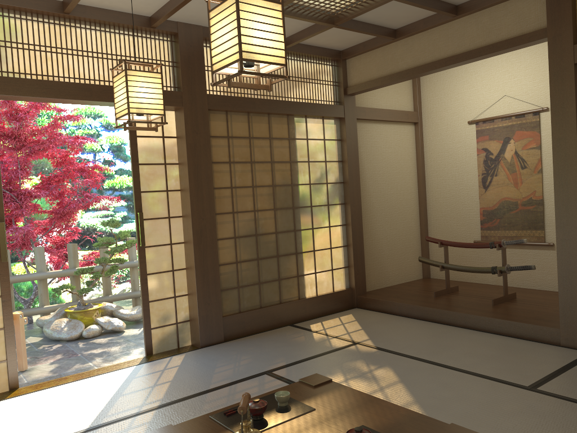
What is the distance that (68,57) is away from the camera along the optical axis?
404 centimetres

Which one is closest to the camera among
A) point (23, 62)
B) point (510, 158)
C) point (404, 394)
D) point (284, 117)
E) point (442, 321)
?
point (404, 394)

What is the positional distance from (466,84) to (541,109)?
1019 mm

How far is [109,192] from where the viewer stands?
10.4 metres

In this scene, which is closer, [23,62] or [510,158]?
[23,62]

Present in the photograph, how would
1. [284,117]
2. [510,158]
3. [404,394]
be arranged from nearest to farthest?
1. [404,394]
2. [284,117]
3. [510,158]

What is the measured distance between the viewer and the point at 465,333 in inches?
179

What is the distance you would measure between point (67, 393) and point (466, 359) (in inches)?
118

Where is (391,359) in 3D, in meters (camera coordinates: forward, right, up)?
(3.98, 0.82, -1.14)

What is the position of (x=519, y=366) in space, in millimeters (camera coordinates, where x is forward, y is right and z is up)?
(3644, 1682, -1095)

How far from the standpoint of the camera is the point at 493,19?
4.37 m

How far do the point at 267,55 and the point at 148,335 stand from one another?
3.33 m

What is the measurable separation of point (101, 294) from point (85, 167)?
3.75 m

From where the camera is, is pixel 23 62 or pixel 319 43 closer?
pixel 23 62

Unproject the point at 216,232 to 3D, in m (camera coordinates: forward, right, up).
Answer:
(4.75, -0.69, -0.15)

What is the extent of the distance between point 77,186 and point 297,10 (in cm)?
421

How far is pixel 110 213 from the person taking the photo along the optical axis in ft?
34.1

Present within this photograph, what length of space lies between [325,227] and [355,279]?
732 millimetres

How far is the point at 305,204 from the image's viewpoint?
5546 mm

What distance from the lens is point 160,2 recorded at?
13.4 feet

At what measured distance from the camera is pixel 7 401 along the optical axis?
11.8 feet

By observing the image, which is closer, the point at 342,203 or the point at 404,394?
the point at 404,394

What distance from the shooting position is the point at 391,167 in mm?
6395
